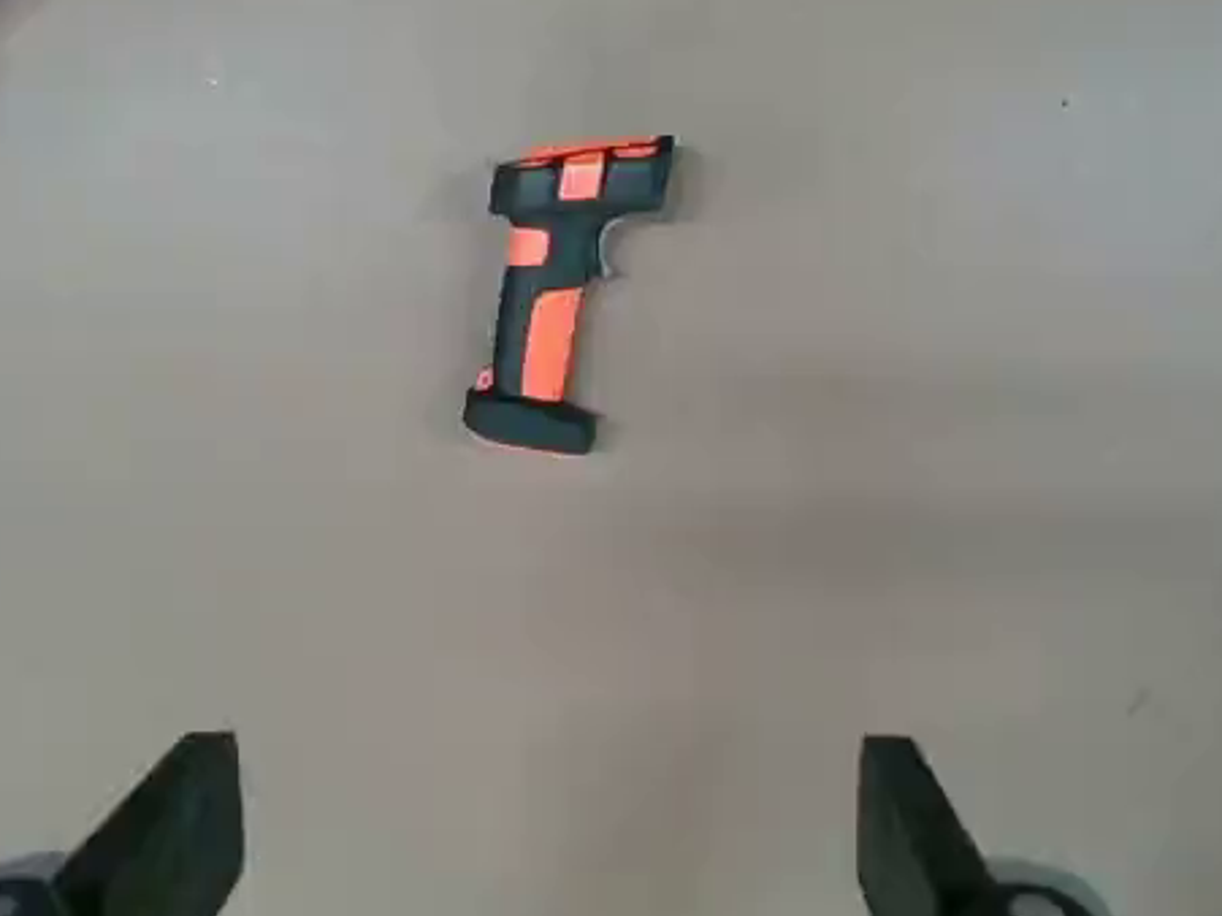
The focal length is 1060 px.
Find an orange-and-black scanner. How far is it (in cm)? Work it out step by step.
Location: (556, 288)
Endpoints: (506, 442), (591, 145)
Size in pixels = sqrt((591 - 506)^2 + (442 - 145)^2) = 309 px
Actual size ≈ 17.8 cm
Distance from the camera = focal length * actual size / size in pixels = 1060 * 17.8 / 309 = 61.1 cm
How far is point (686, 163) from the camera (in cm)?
63.1
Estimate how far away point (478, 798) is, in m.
0.691
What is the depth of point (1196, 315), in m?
0.654
